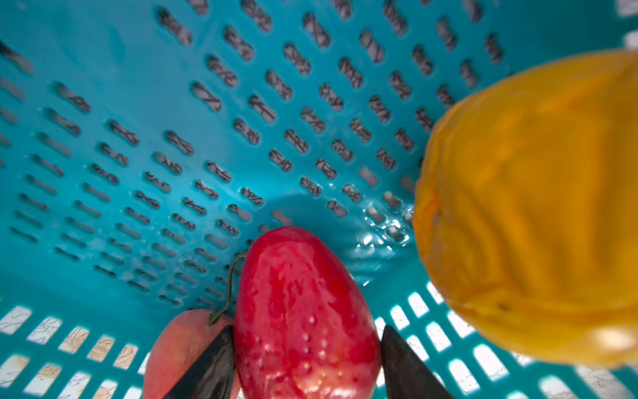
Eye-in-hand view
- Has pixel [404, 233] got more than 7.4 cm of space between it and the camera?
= yes
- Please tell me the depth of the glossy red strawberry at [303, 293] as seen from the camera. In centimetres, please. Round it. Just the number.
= 8
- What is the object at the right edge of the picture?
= It is a large, rounded, yellow-orange object that looks like a fruit or vegetable.
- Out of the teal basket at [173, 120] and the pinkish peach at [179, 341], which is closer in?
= teal basket
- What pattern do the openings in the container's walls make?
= They form rows of small, elongated slots.
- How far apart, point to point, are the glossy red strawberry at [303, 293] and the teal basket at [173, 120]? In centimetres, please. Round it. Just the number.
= 7
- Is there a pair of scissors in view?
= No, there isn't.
